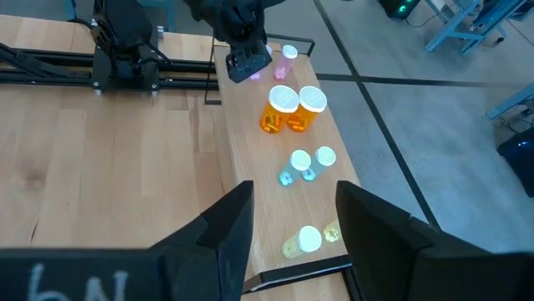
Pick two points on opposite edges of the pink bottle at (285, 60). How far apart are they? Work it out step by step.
Real span ≈ 6.4 cm
Opposite edges: (277, 78), (292, 46)
Span in pixels = √((292 − 277)² + (78 − 46)²) = 35 px
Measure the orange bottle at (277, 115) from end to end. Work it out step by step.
Real span ≈ 7.6 cm
Opposite edges: (271, 133), (288, 87)
Span in pixels = √((288 − 271)² + (133 − 87)²) = 49 px
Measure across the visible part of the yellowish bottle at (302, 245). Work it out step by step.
Real span ≈ 2.2 cm
Opposite edges: (296, 233), (306, 252)
Span in pixels = √((306 − 296)² + (252 − 233)²) = 21 px
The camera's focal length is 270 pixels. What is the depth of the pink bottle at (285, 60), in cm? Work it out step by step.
Distance from the camera = focal length × real span / span in pixels = 270 × 6.4 / 35 = 49.4 cm
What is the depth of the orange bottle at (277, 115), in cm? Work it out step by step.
Distance from the camera = focal length × real span / span in pixels = 270 × 7.6 / 49 = 41.9 cm
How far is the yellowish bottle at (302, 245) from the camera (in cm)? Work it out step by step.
Distance from the camera = focal length × real span / span in pixels = 270 × 2.2 / 21 = 28.3 cm
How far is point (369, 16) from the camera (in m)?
2.960
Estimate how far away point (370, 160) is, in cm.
181.8
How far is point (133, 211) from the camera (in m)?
0.449
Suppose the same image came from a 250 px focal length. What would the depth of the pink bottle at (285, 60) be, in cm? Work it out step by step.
Distance from the camera = focal length × real span / span in pixels = 250 × 6.4 / 35 = 45.7 cm
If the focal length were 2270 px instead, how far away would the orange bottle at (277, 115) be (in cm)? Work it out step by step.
Distance from the camera = focal length × real span / span in pixels = 2270 × 7.6 / 49 = 352.1 cm
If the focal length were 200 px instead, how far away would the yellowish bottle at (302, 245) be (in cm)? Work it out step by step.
Distance from the camera = focal length × real span / span in pixels = 200 × 2.2 / 21 = 21.0 cm
